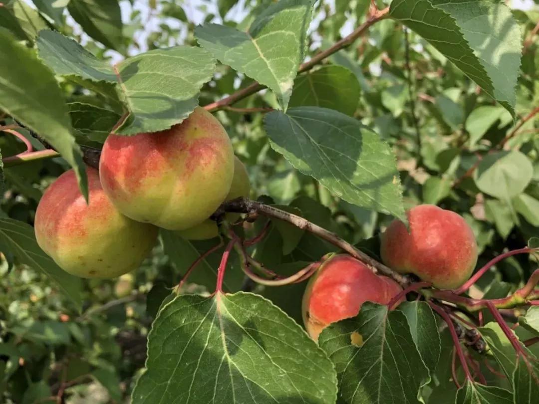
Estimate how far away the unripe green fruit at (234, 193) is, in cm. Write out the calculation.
Endpoints: (243, 164), (185, 239)
Physical span ≈ 4.2 cm
Span in the image = sqrt((243 - 185)^2 + (239 - 164)^2) = 95 px
Focal length ≈ 440 px
Distance = focal length * physical span / span in the image = 440 * 4.2 / 95 = 19.5 cm
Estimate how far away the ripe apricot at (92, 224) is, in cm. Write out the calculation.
Endpoints: (48, 186), (135, 268)
Physical span ≈ 4.6 cm
Span in the image = sqrt((135 - 48)^2 + (268 - 186)^2) = 120 px
Distance = focal length * physical span / span in the image = 440 * 4.6 / 120 = 16.9 cm
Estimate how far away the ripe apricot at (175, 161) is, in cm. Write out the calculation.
Endpoints: (99, 168), (234, 168)
Physical span ≈ 4.5 cm
Span in the image = 234 - 99 = 135 px
Distance = focal length * physical span / span in the image = 440 * 4.5 / 135 = 14.7 cm
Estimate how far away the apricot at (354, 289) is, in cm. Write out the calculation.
Endpoints: (306, 330), (396, 282)
Physical span ≈ 4.1 cm
Span in the image = sqrt((396 - 306)^2 + (330 - 282)^2) = 102 px
Distance = focal length * physical span / span in the image = 440 * 4.1 / 102 = 17.7 cm
